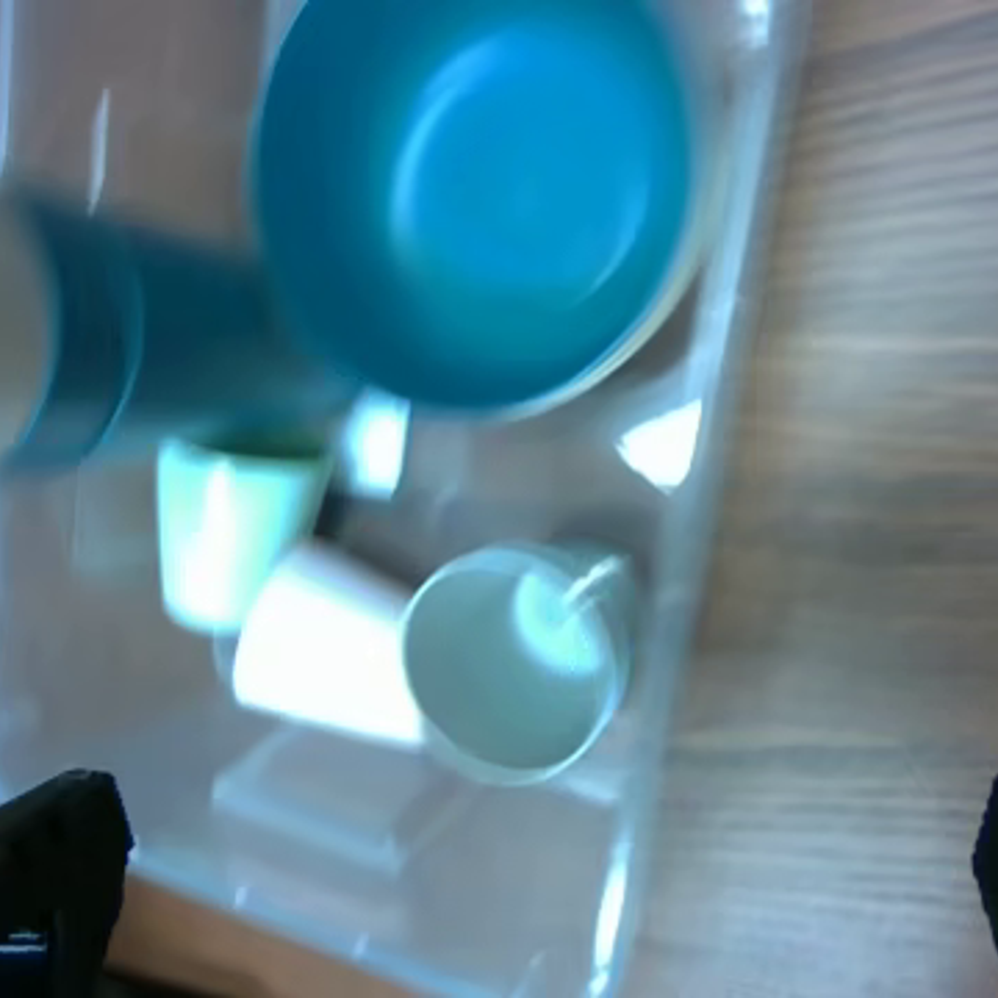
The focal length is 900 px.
Question: Moving the blue bowl @ [475, 181] toward the container @ [464, 885]: up or down, as seen in the picture?
Answer: down

Question: In what sideways direction, relative to this photo, does the blue bowl @ [475, 181] have to be moved to line up with the gripper?
Answer: right

Question: With the gripper held still, would the container @ [464, 885] need to move right to line up with it? Return a boolean.
Answer: true

